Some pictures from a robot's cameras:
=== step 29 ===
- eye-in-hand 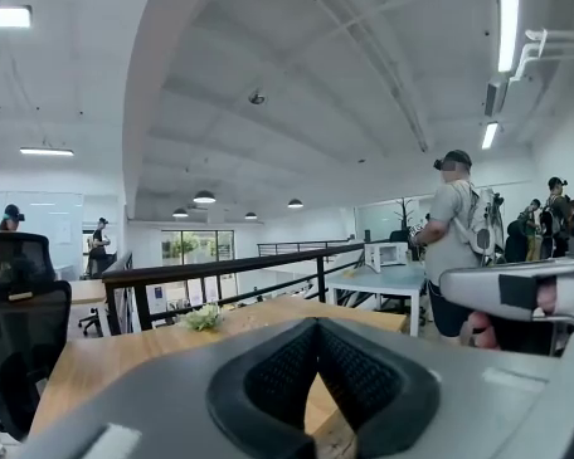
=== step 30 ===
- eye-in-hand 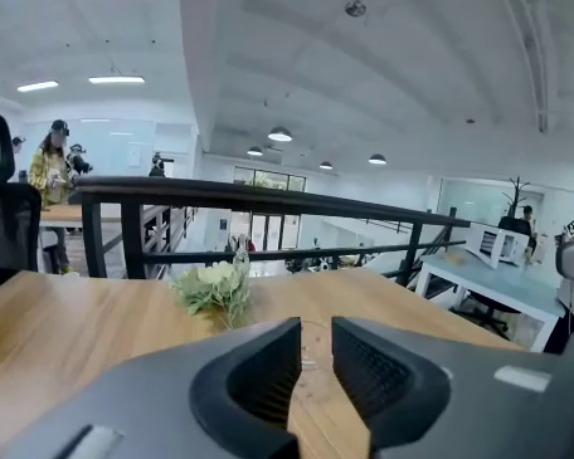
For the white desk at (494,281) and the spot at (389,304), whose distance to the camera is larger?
the white desk at (494,281)
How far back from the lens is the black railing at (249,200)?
0.61m
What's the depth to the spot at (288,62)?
3.08m
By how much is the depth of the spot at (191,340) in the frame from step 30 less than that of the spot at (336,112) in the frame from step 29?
3.05m
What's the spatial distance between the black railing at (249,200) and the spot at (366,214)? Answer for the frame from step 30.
0.53m
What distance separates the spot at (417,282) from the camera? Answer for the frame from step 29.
1.18m
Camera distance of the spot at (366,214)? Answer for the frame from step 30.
0.82m
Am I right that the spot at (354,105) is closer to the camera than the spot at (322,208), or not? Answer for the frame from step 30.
no
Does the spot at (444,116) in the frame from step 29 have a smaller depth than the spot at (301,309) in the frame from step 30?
no
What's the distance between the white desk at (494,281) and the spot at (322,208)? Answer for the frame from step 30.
0.99m
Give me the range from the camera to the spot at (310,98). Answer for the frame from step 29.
3.09m
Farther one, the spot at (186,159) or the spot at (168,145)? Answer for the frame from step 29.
the spot at (186,159)
